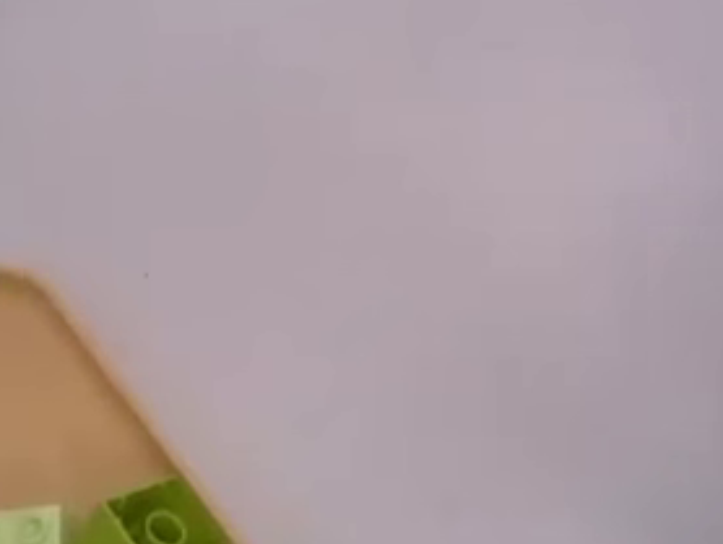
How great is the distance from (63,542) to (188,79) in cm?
19.4

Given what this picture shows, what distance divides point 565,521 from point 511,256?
96 millimetres

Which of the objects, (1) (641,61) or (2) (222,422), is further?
(1) (641,61)

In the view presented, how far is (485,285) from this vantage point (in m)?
0.370

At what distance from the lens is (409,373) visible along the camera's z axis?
358 mm

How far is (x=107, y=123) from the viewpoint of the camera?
41.4cm

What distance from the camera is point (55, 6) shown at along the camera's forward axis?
445 millimetres

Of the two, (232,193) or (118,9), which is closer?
(232,193)

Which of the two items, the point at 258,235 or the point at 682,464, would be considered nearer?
the point at 682,464

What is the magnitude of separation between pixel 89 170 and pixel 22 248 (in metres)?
0.041

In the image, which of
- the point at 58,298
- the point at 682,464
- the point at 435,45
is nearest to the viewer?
the point at 682,464

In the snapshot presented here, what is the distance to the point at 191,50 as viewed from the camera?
42.7 cm

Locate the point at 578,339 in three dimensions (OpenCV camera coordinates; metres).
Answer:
(0.075, 0.023, 0.359)

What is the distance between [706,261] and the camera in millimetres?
368

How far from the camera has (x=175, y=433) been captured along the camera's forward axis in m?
0.355

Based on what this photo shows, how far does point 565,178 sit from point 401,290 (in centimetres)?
7.7

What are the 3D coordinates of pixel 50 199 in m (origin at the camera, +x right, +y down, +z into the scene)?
(-0.124, -0.029, 0.400)

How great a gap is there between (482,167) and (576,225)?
0.042 metres

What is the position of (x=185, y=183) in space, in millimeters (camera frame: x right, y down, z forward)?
(-69, -35, 398)

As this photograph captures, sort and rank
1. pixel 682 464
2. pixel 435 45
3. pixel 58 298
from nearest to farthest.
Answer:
1. pixel 682 464
2. pixel 58 298
3. pixel 435 45

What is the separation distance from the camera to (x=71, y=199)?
39.9 cm

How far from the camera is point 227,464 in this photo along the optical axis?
0.349 m

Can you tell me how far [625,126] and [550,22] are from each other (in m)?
0.058
